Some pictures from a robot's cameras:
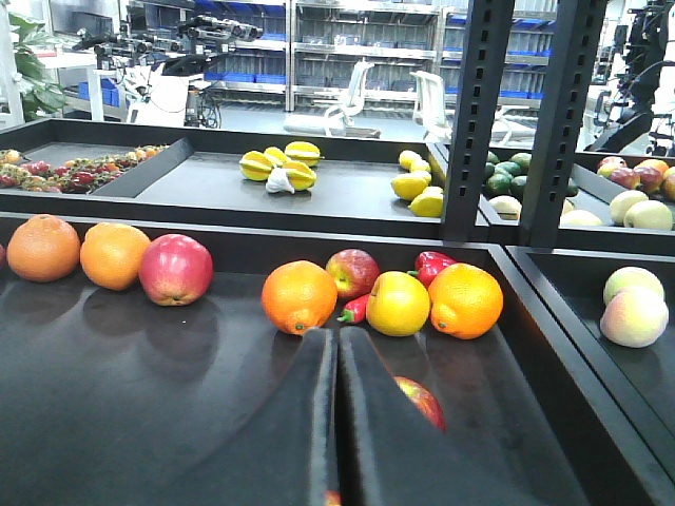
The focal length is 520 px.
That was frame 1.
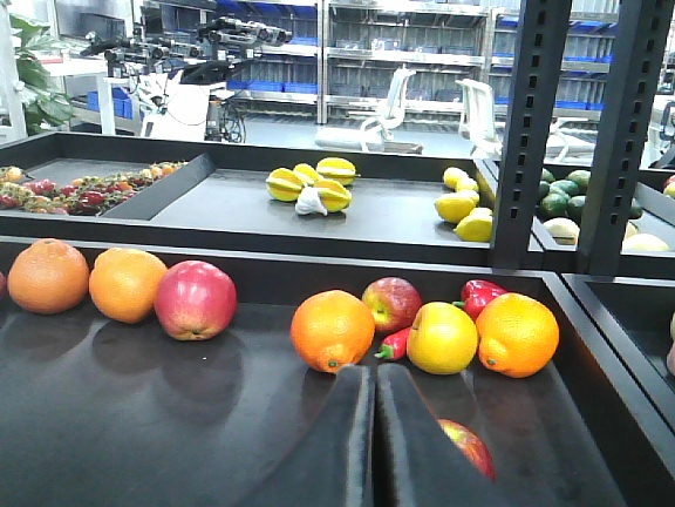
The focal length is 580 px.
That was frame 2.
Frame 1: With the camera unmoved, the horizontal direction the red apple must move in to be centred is right.
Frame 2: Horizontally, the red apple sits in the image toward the left.
